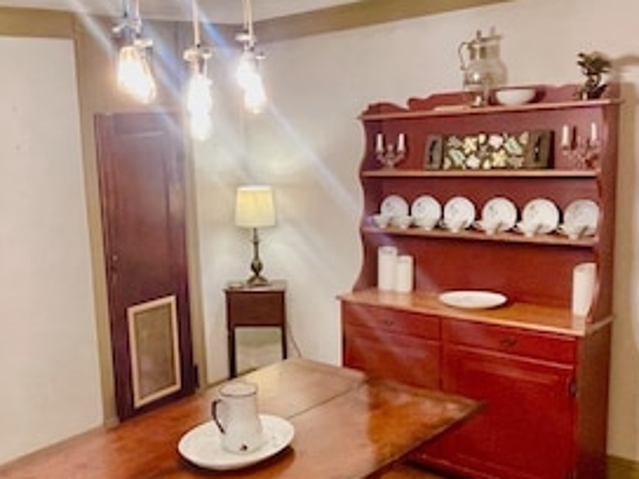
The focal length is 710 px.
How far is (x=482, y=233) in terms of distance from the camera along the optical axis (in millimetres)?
3732

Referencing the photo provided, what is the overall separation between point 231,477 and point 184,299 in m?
2.49

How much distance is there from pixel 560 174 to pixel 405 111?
82cm

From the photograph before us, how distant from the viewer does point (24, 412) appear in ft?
11.4

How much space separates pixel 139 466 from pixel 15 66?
7.19ft

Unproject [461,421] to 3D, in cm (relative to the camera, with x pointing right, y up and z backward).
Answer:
(42, -58, -240)

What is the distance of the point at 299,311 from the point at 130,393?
1199mm

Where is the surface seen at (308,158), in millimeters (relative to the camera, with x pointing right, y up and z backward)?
(-95, 491, -4400)

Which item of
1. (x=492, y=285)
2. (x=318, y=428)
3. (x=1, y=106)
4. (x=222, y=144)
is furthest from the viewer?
(x=222, y=144)

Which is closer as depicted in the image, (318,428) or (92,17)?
(318,428)

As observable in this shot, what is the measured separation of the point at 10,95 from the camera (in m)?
3.28

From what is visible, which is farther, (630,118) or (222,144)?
(222,144)

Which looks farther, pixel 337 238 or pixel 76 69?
pixel 337 238

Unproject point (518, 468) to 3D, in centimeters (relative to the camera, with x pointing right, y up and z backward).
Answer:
(84, -103, -344)

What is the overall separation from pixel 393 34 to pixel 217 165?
4.41 ft

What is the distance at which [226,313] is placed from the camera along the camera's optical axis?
4532mm

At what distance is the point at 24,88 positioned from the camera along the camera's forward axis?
3344mm

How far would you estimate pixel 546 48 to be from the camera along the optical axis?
11.7 ft

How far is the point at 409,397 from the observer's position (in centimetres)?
258

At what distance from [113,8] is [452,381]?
98.3 inches

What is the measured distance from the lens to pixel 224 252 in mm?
4637

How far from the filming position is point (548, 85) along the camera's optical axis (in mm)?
3560

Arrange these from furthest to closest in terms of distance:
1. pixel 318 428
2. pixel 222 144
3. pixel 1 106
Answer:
1. pixel 222 144
2. pixel 1 106
3. pixel 318 428
